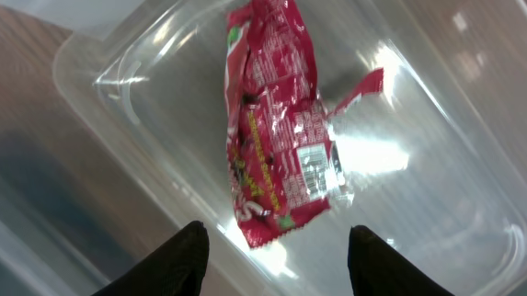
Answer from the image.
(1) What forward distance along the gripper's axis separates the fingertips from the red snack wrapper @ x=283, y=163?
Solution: 7.2 centimeters.
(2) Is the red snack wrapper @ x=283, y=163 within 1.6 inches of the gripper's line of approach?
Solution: yep
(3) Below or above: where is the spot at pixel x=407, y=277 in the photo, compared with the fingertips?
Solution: Below.
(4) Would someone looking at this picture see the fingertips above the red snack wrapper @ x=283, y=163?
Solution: Nope.
